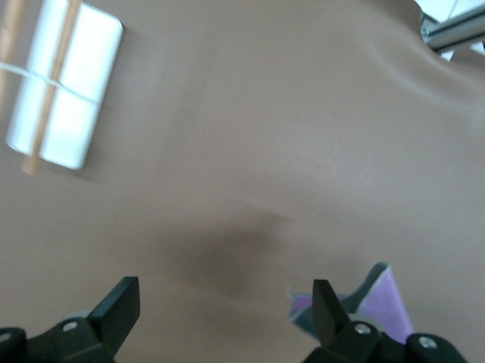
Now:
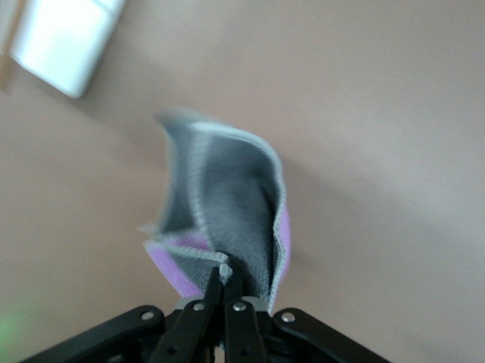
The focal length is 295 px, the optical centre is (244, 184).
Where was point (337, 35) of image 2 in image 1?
[257, 84]
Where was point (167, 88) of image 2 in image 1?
[146, 147]
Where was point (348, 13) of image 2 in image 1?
[260, 69]
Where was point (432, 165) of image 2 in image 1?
[349, 155]
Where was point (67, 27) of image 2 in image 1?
[65, 121]
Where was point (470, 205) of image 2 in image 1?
[385, 176]
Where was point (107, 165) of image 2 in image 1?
[111, 216]
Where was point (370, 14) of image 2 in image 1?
[274, 67]
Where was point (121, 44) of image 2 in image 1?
[106, 124]
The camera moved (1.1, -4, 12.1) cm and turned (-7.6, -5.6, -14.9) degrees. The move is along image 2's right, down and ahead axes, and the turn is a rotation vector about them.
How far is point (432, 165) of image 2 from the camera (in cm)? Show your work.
In image 1: (349, 155)
Lens distortion: small
Without the rotation = (349, 155) rotated by (7.6, 5.6, 14.9) degrees = (394, 147)
Disparity in x = 394 − 432 = -38 px
Pixels from centre = 394 − 244 = 150 px
Depth = (focal length × move right − pixels from centre × move ahead) ÷ disparity = (295 × 1.1 − 150 × 12.1) ÷ (-38) = (324.5 − 1815) ÷ (-38) = -1490.5 ÷ (-38) = 39.2 cm
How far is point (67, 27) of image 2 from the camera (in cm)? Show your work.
In image 1: (65, 121)
Lens distortion: small
Without the rotation = (65, 121) rotated by (7.6, 5.6, 14.9) degrees = (121, 42)
Disparity in x = 121 − 67 = 54 px
Pixels from centre = 121 − 244 = -123 px
Depth = (focal length × move right − pixels from centre × move ahead) ÷ disparity = (295 × 1.1 − (-123) × 12.1) ÷ 54 = (324.5 − (-1488.3)) ÷ 54 = 1812.8 ÷ 54 = 33.6 cm
